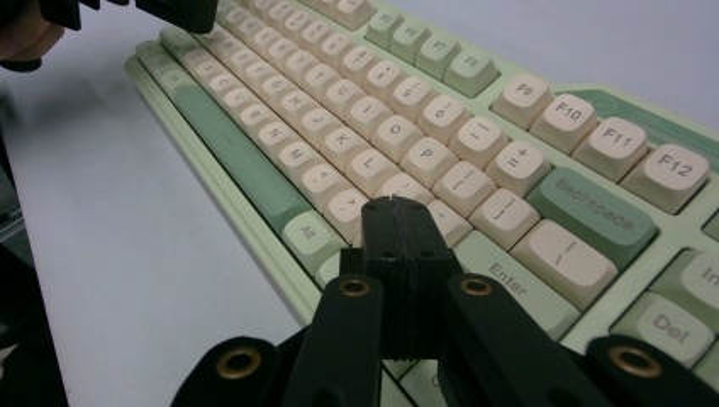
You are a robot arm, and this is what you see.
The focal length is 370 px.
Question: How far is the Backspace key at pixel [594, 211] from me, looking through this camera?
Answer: about 11.9 centimetres

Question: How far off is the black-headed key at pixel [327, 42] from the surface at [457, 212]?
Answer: I can't answer that: there isn't a black-headed key in the photo.

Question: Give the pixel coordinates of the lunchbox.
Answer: I can't see the lunchbox here.

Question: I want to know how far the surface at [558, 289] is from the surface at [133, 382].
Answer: about 16.6 centimetres

